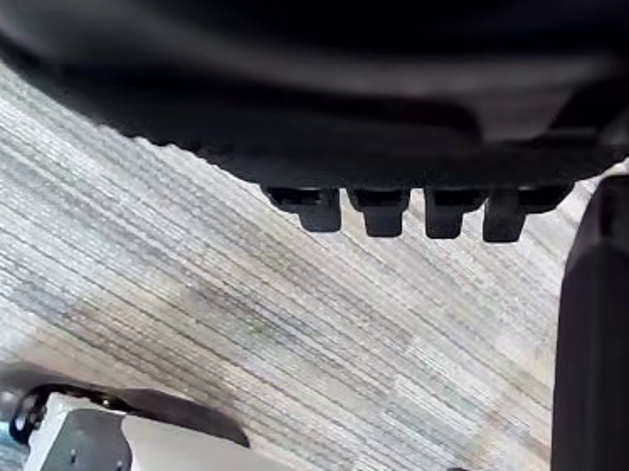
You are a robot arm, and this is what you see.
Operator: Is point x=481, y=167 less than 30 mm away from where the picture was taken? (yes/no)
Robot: No
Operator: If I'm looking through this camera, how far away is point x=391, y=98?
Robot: Depth: 53 mm.
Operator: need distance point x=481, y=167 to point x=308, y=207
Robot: Estimated: 47 mm.
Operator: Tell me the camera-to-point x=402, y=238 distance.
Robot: I'd say 480 mm.
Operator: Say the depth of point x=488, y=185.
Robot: 65 mm, roughly.
